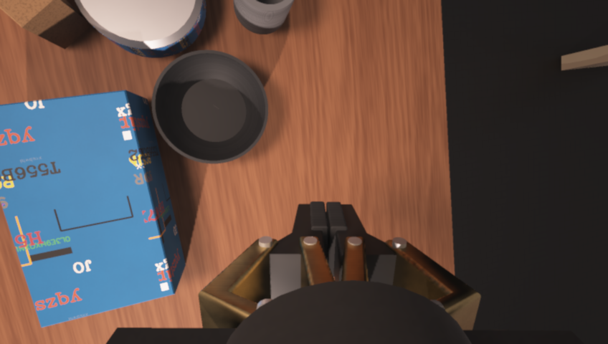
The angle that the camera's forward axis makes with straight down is 15°.
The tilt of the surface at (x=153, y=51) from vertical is 1°.
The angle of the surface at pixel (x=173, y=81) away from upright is 29°.
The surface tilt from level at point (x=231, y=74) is 56°.
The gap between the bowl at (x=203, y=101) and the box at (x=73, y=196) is 1 cm.
